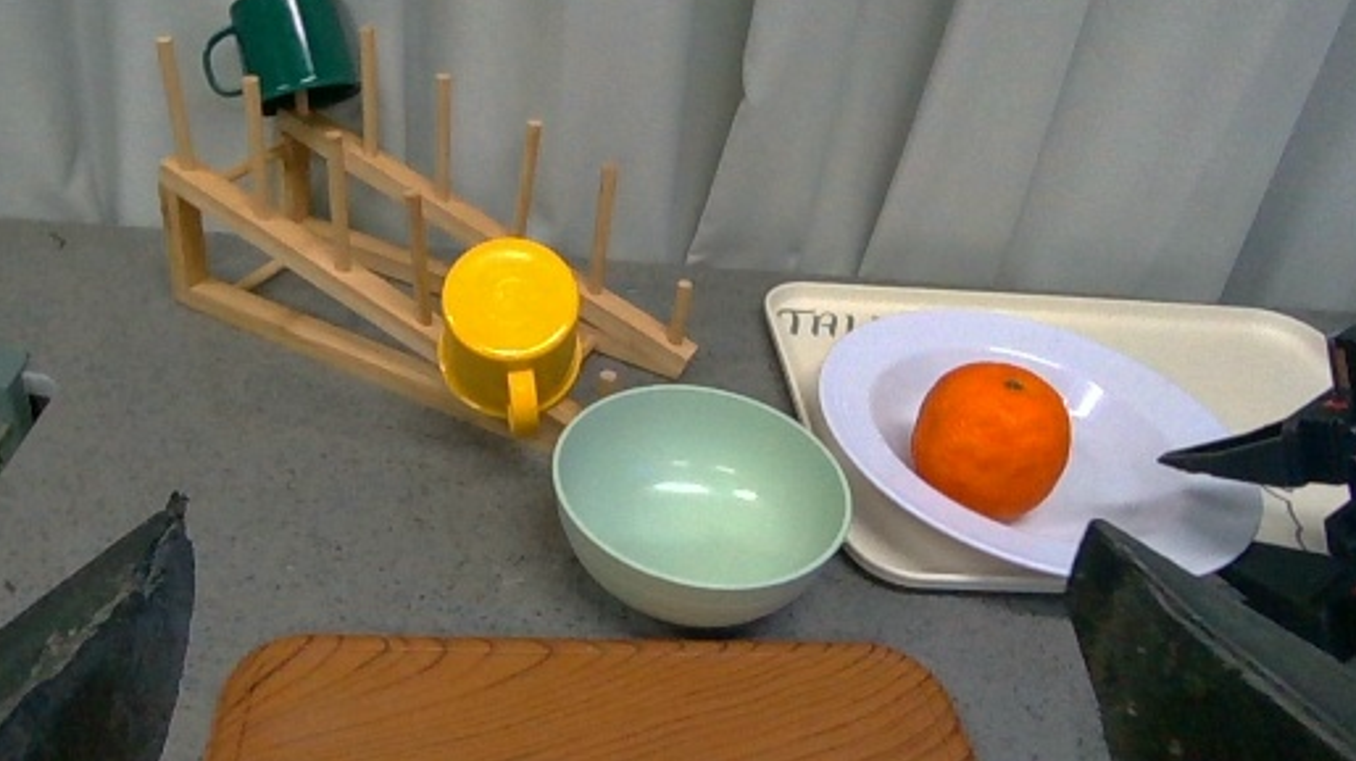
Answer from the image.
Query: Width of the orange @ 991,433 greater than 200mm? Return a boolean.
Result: false
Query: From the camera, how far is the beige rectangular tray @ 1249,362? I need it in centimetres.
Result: roughly 71.6cm
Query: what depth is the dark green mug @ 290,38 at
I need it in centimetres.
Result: roughly 65.6cm
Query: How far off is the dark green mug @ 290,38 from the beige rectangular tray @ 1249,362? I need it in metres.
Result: roughly 0.678m
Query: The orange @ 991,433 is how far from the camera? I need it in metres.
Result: roughly 0.515m
